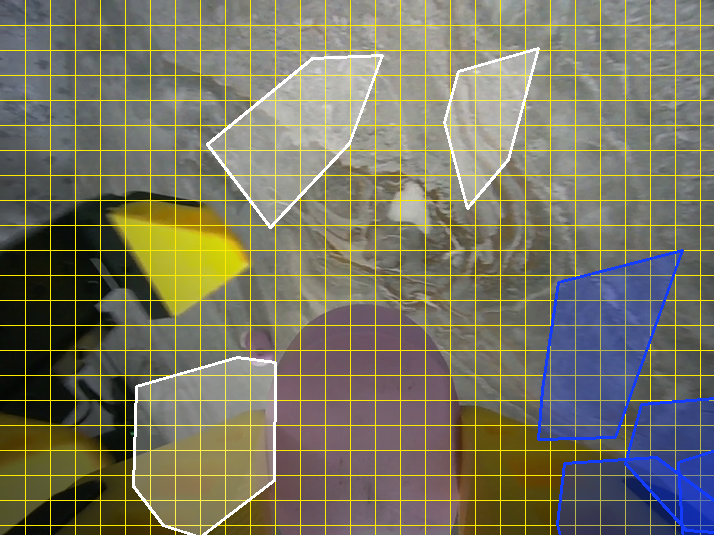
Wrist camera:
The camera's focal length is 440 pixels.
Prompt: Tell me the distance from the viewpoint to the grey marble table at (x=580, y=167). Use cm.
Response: 12.7 centimeters

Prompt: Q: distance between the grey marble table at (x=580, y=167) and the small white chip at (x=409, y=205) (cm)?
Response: 6.5 centimeters

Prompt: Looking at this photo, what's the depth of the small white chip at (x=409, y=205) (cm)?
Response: 17.4 centimeters

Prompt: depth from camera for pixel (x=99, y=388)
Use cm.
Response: 55.8 centimeters

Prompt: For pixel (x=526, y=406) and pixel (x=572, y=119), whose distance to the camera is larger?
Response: Pixel (x=526, y=406)

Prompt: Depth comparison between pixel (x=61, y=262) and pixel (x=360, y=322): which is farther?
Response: Pixel (x=61, y=262)

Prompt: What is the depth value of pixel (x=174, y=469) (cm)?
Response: 7.1 centimeters

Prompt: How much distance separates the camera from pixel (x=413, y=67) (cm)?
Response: 16.4 centimeters

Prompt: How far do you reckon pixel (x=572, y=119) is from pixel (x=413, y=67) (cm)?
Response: 6.5 centimeters

